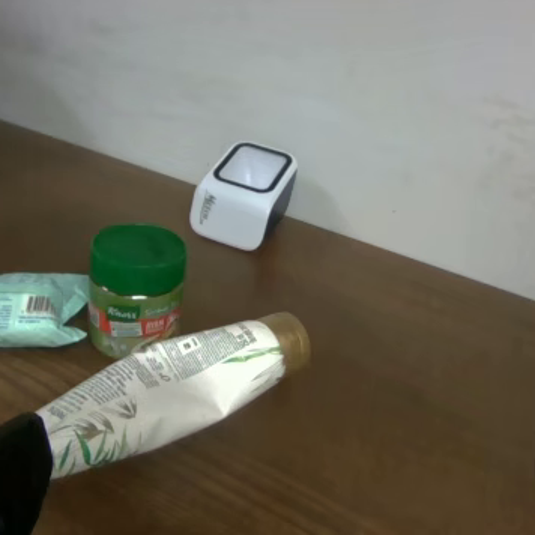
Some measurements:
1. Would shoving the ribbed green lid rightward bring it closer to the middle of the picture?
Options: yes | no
yes
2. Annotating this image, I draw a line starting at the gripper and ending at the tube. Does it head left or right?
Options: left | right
left
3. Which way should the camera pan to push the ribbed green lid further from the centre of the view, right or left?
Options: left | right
right
